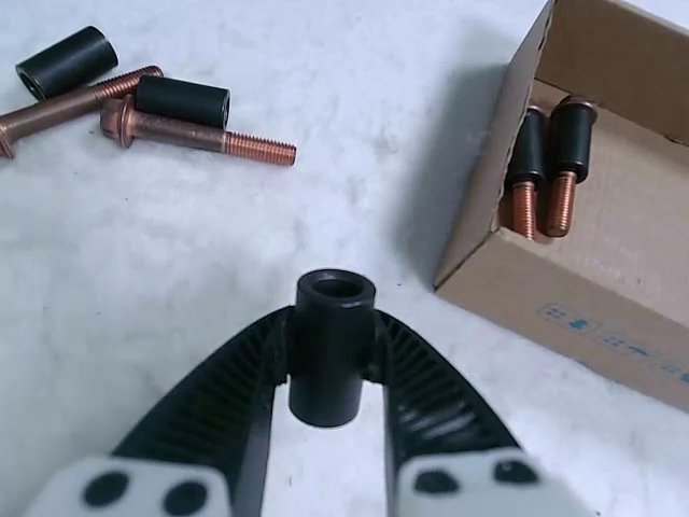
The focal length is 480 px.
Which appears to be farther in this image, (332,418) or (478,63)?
(478,63)

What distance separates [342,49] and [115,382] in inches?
7.35

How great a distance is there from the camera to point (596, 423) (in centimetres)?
17.8

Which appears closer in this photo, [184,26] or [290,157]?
[290,157]

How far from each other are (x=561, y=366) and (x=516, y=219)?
0.060 m

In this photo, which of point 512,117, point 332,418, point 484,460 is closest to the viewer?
point 484,460

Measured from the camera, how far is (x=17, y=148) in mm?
185

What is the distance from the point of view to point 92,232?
177 mm

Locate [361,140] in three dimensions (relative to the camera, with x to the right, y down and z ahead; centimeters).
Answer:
(0.1, -5.4, 22.2)

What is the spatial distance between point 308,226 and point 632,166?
0.169 m

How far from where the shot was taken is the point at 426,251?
7.87 inches

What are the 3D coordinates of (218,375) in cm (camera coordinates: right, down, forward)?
(-2.9, 2.4, 10.2)

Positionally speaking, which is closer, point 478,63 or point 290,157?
point 290,157

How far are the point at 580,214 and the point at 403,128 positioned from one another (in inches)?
3.57

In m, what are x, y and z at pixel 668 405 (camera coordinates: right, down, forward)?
(0.117, 0.055, 0.184)

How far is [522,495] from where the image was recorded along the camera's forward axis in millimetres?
72

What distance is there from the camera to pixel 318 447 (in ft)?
0.510

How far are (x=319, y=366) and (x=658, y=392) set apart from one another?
134 millimetres

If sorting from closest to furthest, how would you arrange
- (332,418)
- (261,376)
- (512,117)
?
(261,376), (332,418), (512,117)

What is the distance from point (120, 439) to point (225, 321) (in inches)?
1.87

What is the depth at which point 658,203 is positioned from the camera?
0.238 meters

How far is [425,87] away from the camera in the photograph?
246mm

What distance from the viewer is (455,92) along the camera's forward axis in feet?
0.816
